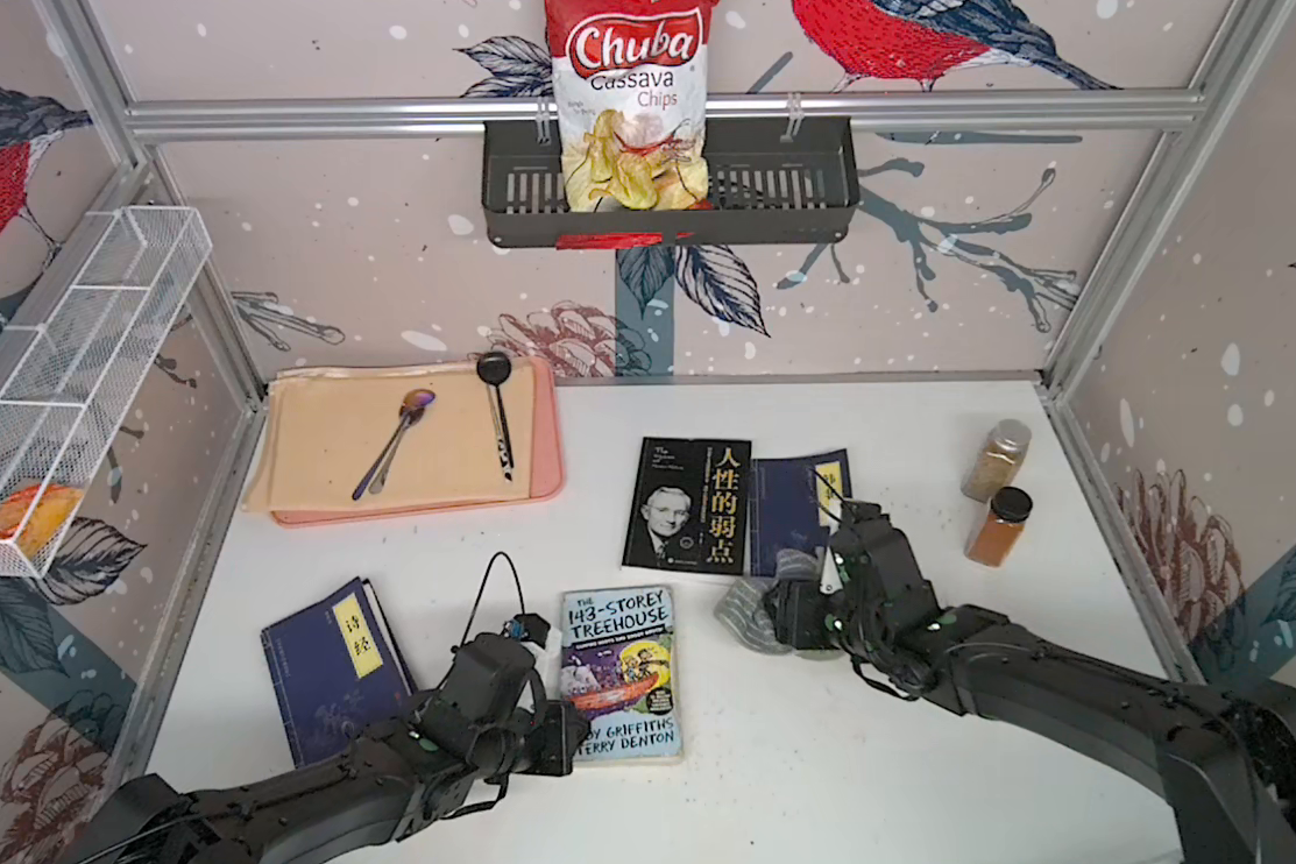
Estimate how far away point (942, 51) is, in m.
0.933
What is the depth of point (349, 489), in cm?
110.7
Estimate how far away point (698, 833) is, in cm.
84.7
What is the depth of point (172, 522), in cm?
114.3
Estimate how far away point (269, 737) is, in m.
0.899
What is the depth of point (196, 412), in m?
1.151
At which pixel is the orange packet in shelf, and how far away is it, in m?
(40, 514), 0.670 m
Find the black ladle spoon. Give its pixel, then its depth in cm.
(494, 368), 122.9 cm
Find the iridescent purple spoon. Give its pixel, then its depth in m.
(418, 399), 1.205 m
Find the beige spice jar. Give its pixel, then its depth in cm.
(996, 464), 103.9 cm
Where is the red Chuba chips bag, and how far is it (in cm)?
(628, 49), 83.0 cm
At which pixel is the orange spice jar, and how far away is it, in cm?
(993, 539), 100.3 cm
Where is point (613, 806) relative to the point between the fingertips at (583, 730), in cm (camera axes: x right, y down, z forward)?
3.0, 7.2, -1.5
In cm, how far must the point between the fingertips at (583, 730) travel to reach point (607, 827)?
9.8
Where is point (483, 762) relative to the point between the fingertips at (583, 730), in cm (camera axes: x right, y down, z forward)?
-8.0, -2.6, -15.9
